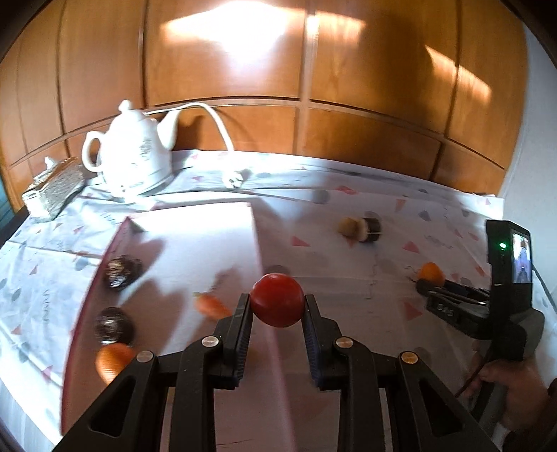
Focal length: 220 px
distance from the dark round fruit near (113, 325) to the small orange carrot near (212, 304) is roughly 3.8in
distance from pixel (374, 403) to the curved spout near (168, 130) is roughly 18.2in
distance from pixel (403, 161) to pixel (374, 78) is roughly 8.8in
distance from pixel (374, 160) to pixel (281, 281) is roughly 19.2in
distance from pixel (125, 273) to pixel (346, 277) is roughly 9.8in
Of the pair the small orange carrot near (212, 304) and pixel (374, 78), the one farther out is pixel (374, 78).
